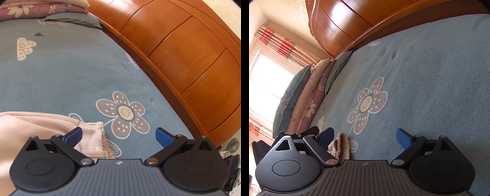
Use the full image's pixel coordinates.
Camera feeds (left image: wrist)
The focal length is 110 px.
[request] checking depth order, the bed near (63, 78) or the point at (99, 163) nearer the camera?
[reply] It's the point at (99, 163).
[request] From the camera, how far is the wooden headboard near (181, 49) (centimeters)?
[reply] 44.2cm or so.
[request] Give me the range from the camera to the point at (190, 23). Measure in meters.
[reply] Roughly 0.390m.
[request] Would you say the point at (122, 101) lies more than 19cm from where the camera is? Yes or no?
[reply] Yes
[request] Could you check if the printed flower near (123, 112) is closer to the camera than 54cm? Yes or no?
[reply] Yes
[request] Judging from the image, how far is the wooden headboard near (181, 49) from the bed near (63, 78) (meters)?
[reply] I'd say 0.515m.
